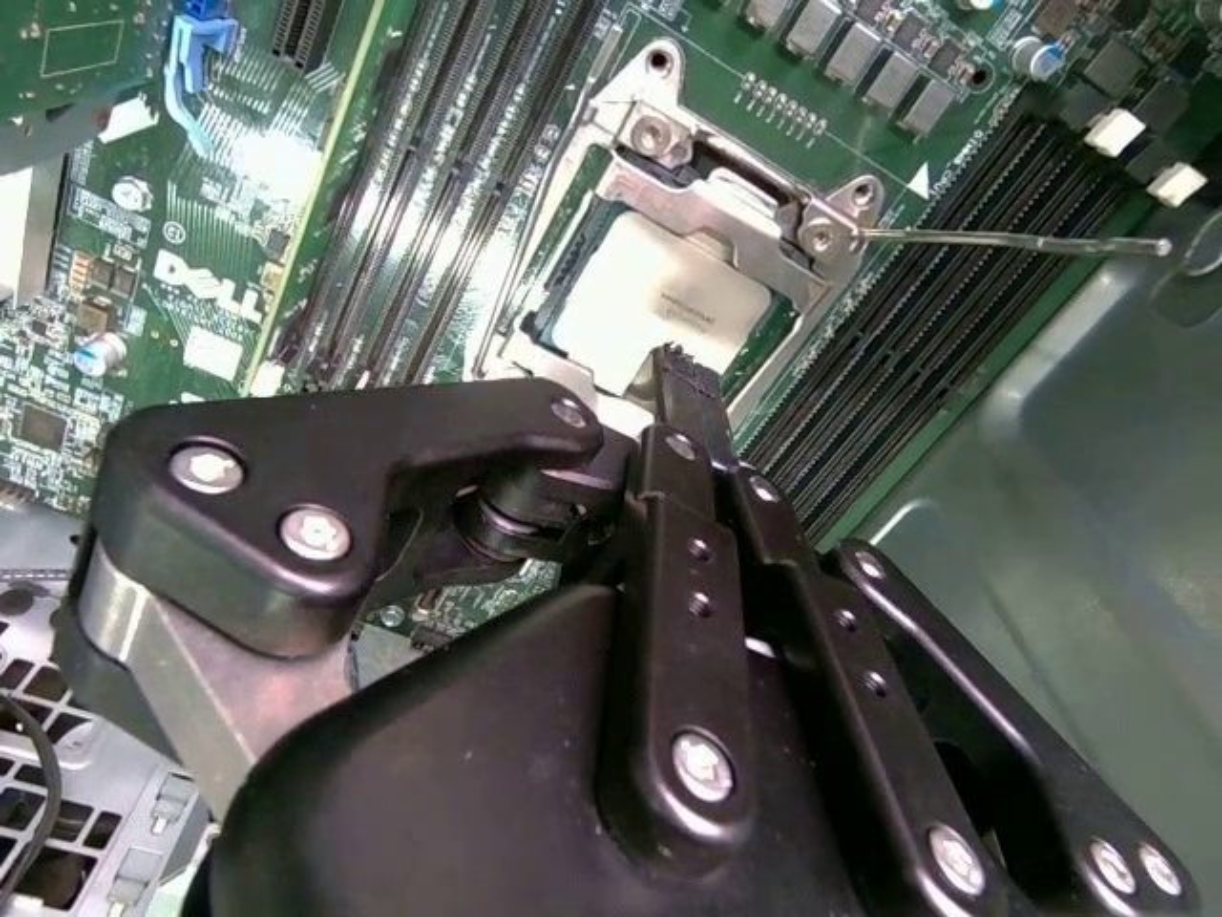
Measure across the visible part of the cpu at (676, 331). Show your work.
Actual span ≈ 4.3 cm
Edge pixels: (584, 270), (727, 366)
Span in pixels = √((727 − 584)² + (366 − 270)²) = 172 px
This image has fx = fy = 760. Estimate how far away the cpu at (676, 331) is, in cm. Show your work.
Distance from the camera = focal length × actual span / span in pixels = 760 × 4.3 / 172 = 19.0 cm
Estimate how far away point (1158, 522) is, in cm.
15.2
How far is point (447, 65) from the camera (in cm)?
15.8
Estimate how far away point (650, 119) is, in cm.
15.9
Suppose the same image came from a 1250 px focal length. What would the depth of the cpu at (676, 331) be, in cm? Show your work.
Distance from the camera = focal length × actual span / span in pixels = 1250 × 4.3 / 172 = 31.2 cm
